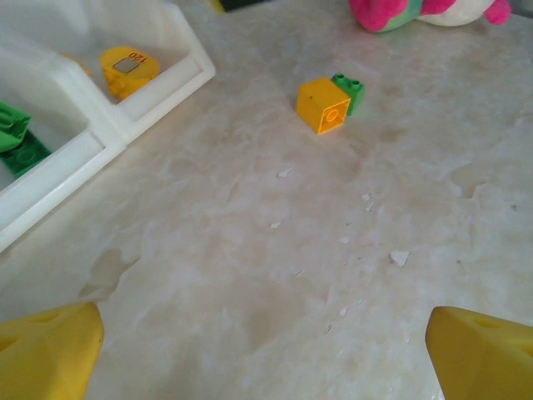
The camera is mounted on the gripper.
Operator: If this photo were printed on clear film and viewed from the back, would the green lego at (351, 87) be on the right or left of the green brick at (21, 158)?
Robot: left
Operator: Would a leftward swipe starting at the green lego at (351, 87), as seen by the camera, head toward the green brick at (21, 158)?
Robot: yes
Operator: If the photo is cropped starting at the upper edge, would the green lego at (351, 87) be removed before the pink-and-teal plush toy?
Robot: no
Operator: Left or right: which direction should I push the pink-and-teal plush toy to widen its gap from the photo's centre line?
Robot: right
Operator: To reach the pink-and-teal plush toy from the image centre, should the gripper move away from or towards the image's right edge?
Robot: towards
